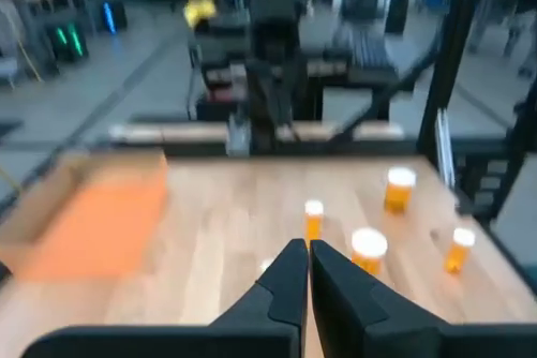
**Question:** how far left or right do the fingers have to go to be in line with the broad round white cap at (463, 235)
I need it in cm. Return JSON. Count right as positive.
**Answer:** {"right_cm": 24.1}

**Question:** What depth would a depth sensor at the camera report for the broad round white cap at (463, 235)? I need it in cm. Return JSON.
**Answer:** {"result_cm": 46.7}

